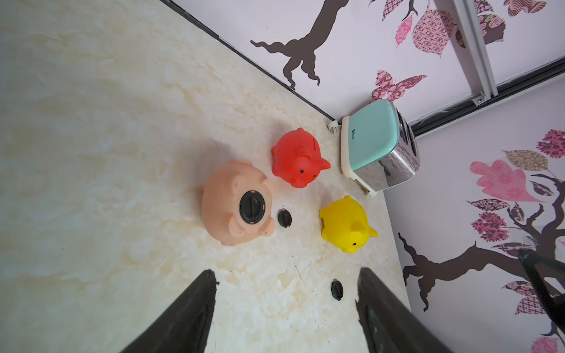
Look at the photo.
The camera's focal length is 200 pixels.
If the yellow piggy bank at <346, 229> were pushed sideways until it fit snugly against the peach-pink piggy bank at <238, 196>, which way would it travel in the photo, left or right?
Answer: left
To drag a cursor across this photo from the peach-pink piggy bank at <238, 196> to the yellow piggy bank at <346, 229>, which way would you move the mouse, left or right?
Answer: right
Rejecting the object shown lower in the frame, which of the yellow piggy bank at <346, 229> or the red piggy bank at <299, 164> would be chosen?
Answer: the red piggy bank
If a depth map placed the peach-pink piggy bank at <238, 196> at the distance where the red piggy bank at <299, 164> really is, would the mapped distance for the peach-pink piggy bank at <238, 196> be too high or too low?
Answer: too high
